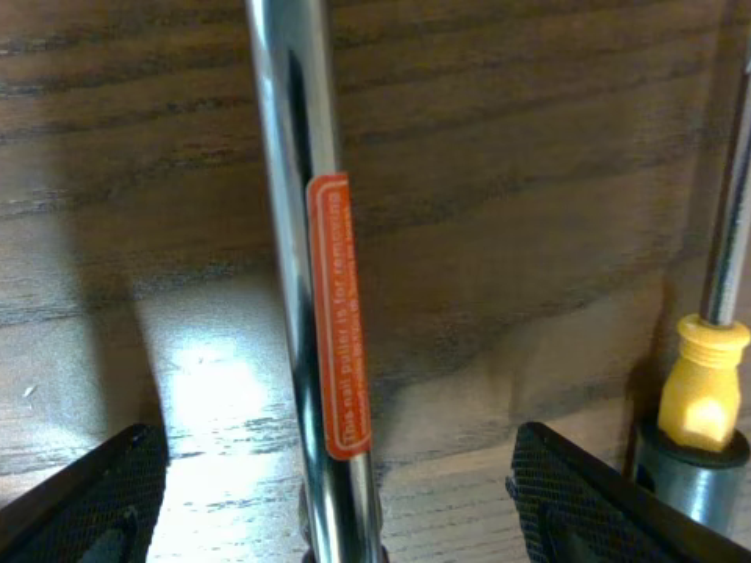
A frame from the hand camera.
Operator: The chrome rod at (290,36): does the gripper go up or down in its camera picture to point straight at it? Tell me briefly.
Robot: Nudge it up.
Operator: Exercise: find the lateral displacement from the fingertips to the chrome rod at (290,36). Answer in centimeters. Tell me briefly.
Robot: Close to 0.4 cm left.
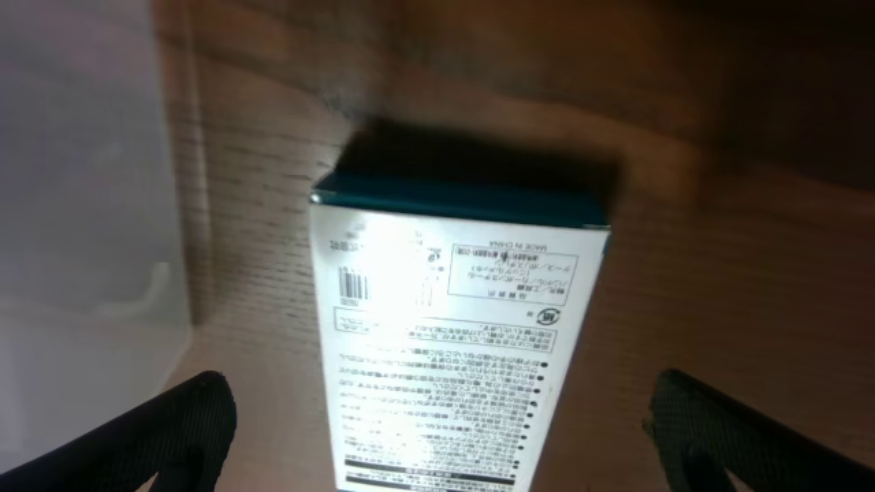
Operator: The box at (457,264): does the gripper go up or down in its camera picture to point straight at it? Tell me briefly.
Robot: Nudge it up.
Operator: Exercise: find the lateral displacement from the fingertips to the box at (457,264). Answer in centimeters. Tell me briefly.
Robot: Close to 0.6 cm right.
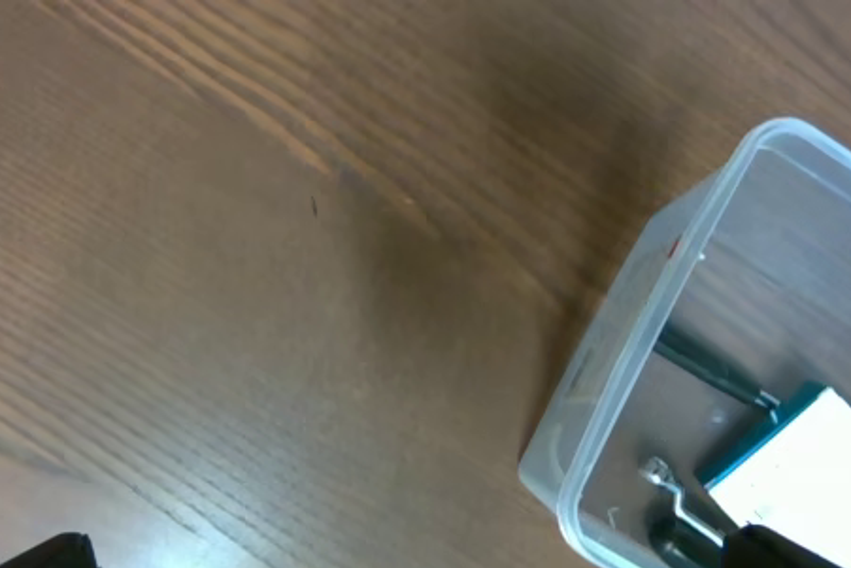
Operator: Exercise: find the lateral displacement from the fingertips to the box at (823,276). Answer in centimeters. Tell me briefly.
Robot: Close to 22.1 cm right.
